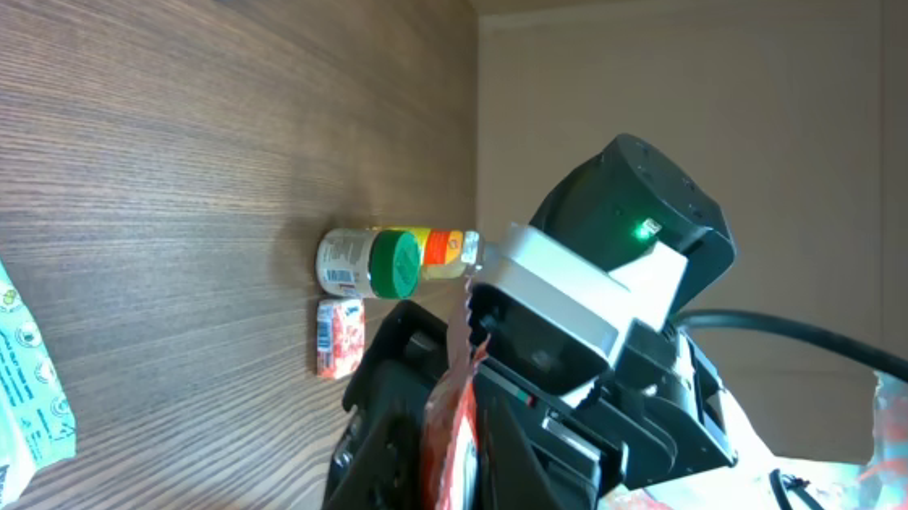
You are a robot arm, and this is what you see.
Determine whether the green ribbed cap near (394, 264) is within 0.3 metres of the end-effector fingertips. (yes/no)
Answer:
No
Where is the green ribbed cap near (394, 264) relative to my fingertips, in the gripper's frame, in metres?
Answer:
The TCP reaches the green ribbed cap near (394, 264) after a tool-frame translation of 0.049 metres left, 0.161 metres down and 0.346 metres forward.
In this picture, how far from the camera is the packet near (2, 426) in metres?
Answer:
Relative to the camera, the packet near (2, 426) sits at a depth of 0.222 metres.
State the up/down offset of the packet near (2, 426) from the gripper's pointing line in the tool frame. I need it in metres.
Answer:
The gripper's vertical error to the packet near (2, 426), expressed in its own frame, is 0.098 metres down.
